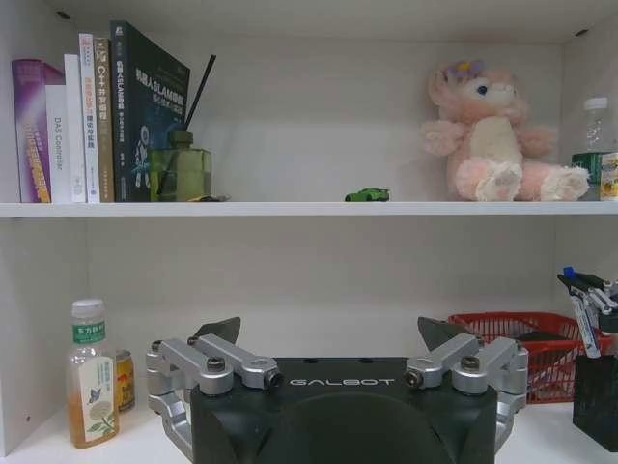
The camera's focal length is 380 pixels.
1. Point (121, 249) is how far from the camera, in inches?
29.5 in
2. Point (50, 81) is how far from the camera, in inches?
21.8 in
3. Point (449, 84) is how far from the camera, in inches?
27.7 in
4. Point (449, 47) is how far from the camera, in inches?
29.9 in
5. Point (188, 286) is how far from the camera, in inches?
30.0 in
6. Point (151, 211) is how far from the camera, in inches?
20.1 in
